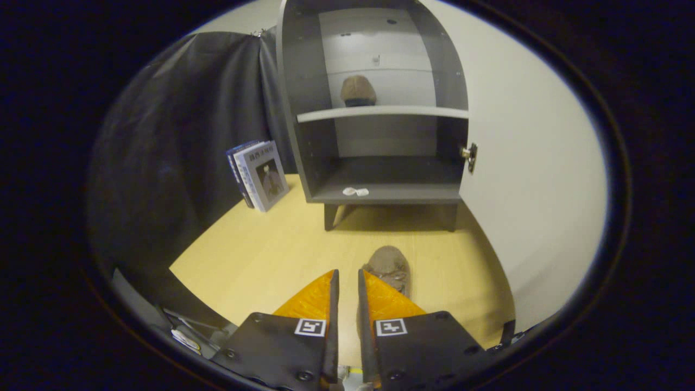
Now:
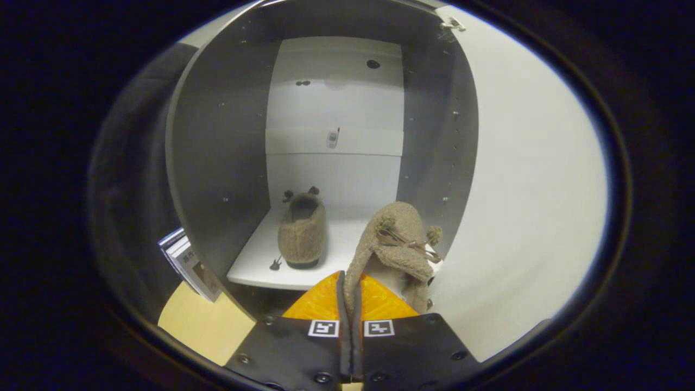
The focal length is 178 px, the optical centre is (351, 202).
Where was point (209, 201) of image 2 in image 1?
[293, 76]
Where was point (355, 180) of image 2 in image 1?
[399, 88]
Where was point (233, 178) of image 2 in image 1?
[307, 75]
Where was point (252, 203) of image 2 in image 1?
[319, 98]
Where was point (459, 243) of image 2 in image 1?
[469, 89]
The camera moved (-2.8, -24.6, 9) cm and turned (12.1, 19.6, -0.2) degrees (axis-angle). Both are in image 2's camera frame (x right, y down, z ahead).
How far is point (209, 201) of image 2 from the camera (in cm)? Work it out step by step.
Same point in image 1: (293, 76)
Lens distortion: too large to triangulate
Depth by eye ~ 18.0 cm
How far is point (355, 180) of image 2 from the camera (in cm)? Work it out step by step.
Same point in image 1: (399, 88)
Lens distortion: too large to triangulate
Depth by eye ~ 45.1 cm
